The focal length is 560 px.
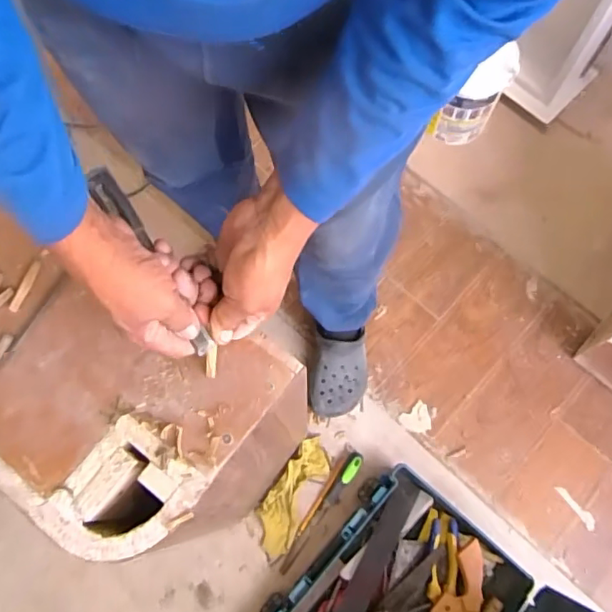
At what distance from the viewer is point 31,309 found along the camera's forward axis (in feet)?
1.768

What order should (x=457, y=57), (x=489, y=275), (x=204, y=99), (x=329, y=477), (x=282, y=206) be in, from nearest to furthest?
(x=457, y=57) → (x=282, y=206) → (x=204, y=99) → (x=329, y=477) → (x=489, y=275)

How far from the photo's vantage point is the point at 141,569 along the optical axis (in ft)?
3.375

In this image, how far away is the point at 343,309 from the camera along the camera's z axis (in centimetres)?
103.1

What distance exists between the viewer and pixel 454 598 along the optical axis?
0.946 m

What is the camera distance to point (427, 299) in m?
1.205

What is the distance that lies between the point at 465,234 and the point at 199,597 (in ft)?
2.990

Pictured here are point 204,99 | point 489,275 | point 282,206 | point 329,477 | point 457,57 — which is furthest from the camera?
point 489,275

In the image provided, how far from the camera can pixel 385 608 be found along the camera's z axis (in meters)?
0.949

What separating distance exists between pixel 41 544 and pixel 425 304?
0.879m

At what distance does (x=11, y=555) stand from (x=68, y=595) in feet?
0.439

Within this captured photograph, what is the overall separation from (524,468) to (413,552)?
28.1 cm

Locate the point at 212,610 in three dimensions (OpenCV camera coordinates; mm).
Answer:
(-166, 543, 1000)

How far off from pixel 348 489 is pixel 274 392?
625 millimetres

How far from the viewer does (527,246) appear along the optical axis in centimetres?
124.2

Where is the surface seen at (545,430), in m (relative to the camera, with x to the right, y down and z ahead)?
(0.475, 0.247, 1.111)

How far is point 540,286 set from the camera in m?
1.204

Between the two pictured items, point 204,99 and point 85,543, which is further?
point 204,99

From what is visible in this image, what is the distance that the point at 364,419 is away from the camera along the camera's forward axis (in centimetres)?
111.8

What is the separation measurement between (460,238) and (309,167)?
35.91 inches

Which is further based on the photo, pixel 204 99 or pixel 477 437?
pixel 477 437

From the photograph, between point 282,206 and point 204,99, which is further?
point 204,99

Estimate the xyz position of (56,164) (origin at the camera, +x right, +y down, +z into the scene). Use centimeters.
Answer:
(-16.5, -9.4, 37.2)
